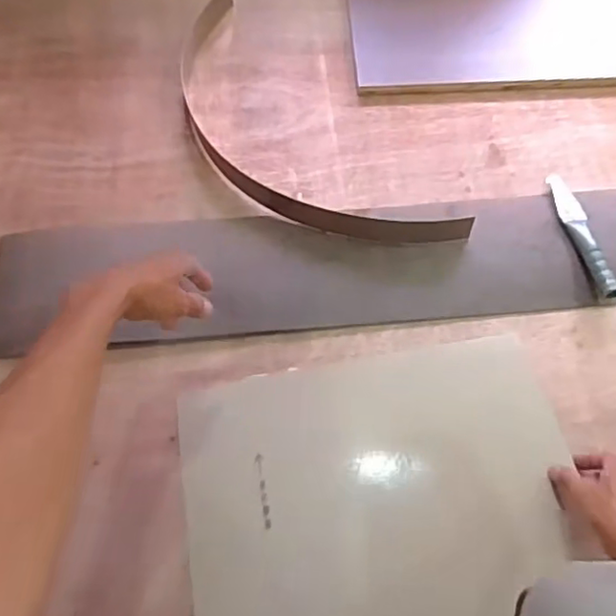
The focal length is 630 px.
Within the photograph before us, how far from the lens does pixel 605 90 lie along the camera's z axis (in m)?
1.03

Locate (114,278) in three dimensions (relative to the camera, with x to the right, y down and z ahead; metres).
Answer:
(-0.144, -0.022, 0.471)

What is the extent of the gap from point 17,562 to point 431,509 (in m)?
0.51

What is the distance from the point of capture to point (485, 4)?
4.166 feet

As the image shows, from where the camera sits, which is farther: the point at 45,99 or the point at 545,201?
the point at 45,99

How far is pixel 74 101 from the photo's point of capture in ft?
3.38

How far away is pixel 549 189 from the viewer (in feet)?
2.96

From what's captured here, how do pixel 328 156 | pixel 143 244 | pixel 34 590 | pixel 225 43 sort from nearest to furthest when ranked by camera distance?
1. pixel 34 590
2. pixel 143 244
3. pixel 328 156
4. pixel 225 43

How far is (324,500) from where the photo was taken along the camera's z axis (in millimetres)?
718

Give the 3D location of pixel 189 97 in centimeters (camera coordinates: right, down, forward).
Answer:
(-19.1, -33.9, 101.6)

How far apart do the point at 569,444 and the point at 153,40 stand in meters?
0.91

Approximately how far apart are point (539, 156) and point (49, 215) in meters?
0.73

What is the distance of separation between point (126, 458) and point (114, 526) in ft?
0.24

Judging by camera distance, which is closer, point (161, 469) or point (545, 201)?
point (161, 469)

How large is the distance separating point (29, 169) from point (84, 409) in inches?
26.13

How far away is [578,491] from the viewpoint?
0.62 meters

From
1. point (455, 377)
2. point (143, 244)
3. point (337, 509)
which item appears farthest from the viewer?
point (143, 244)

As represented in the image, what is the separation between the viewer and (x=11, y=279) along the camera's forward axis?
872 mm

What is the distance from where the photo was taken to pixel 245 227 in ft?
2.86

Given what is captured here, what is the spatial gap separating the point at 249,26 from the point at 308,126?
255 millimetres

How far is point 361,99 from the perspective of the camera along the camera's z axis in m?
1.01

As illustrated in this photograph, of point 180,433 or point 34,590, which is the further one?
point 180,433

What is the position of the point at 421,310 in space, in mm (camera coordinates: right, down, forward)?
(150, 4, 825)
